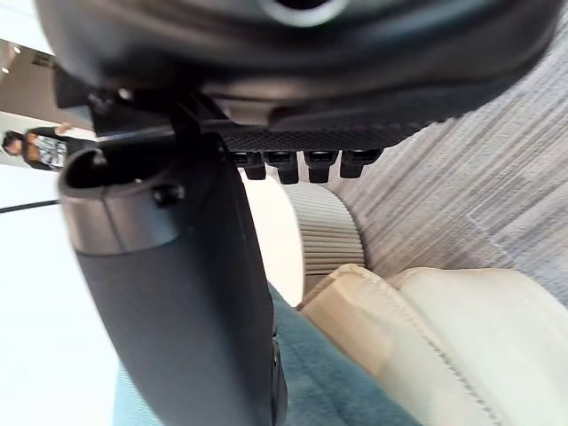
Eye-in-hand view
**From the viewpoint of this shot, is point (x=342, y=326) under 12cm away? Reply YES or NO.**
NO

**Is distance camera to point (x=382, y=207) smaller than 100cm? Reply YES or NO.**
YES

**10cm — is point (x=247, y=258) closer than that to the camera? Reply YES or NO.**
YES

